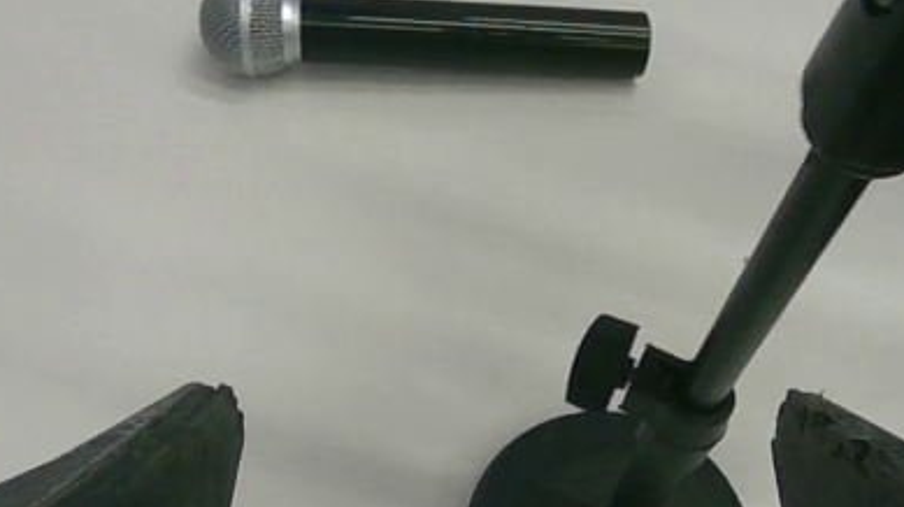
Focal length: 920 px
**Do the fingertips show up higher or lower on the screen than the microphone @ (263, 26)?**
The fingertips are lower in the camera image.

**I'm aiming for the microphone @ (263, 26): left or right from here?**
Left, as far as I can tell.

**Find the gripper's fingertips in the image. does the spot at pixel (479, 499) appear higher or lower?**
In the image, the spot at pixel (479, 499) appears lower than the gripper's fingertips.

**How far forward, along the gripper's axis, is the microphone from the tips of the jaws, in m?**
0.309 m in the pointing direction.

